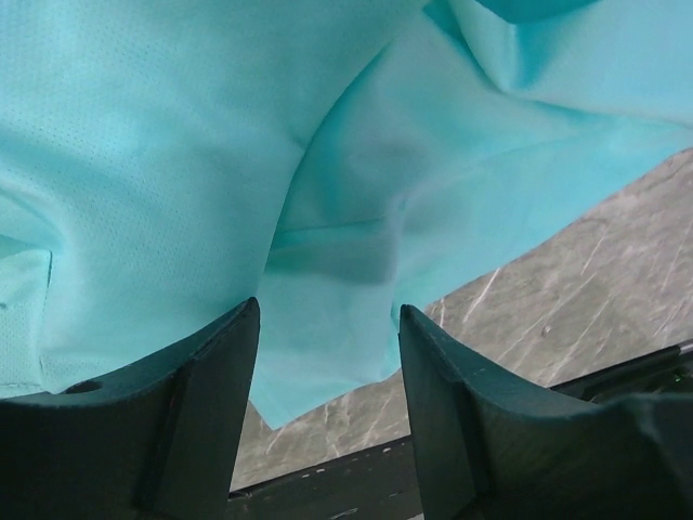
depth reading for the point at <587, 393> (m)	0.383
foreground pick, the point at <666, 316> vs the point at <204, 239>	point at <204, 239>
farther from camera (the point at <416, 405> vs the point at <217, 229>)	point at <217, 229>
